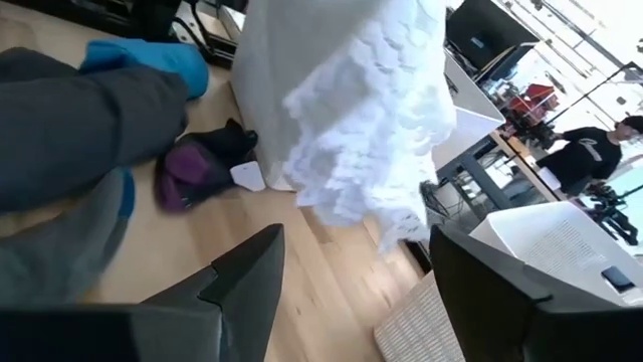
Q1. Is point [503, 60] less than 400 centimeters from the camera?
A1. yes

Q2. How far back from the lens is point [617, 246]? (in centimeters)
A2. 49.2

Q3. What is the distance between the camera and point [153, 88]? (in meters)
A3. 0.333

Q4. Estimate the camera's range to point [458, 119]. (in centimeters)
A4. 45.4

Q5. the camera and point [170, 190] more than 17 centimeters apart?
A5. yes

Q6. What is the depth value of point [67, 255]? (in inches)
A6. 9.3

